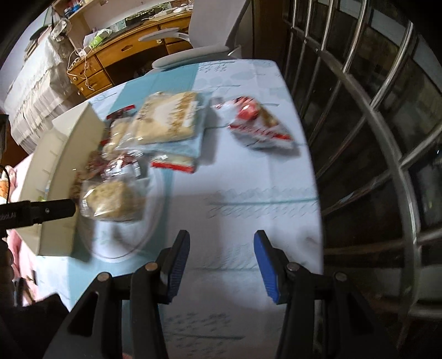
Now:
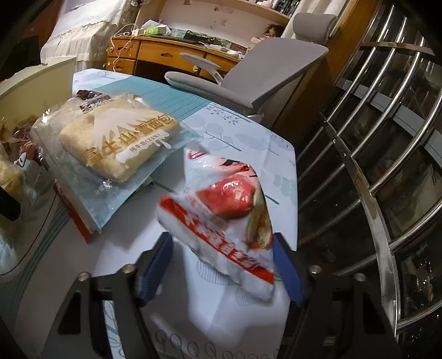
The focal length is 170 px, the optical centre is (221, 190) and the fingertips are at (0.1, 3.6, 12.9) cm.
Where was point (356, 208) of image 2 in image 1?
[341, 87]
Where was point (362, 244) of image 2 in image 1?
[354, 113]
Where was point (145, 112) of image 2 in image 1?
[175, 98]
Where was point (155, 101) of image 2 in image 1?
[165, 87]
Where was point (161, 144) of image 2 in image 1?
[198, 108]
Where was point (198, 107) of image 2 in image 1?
[194, 73]
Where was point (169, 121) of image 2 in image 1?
[192, 94]
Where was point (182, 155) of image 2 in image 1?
[209, 107]
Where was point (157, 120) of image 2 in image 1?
[186, 98]
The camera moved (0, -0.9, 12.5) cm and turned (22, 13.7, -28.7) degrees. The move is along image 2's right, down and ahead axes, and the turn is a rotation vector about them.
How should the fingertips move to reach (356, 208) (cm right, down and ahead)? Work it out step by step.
Match in image 1: (341, 87)
Lens distortion: too large to triangulate
Depth ≈ 23.4 cm
Right of the camera ≈ 24.4 cm
Down from the camera ≈ 3.2 cm
From the fingertips = (right, down, depth) − fingertips = (24.4, 3.2, 23.4) − (0.1, 3.6, 12.9) = (24.3, -0.4, 10.5) cm
Between the fingers? no
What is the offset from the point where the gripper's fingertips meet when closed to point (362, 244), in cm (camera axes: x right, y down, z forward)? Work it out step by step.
Match in image 1: (354, 113)
Lens distortion: too large to triangulate
Depth ≈ 19.1 cm
Right of the camera ≈ 22.4 cm
Down from the camera ≈ 8.6 cm
From the fingertips = (right, down, depth) − fingertips = (22.4, 8.6, 19.1) − (0.1, 3.6, 12.9) = (22.3, 5.0, 6.2) cm
Between the fingers? no
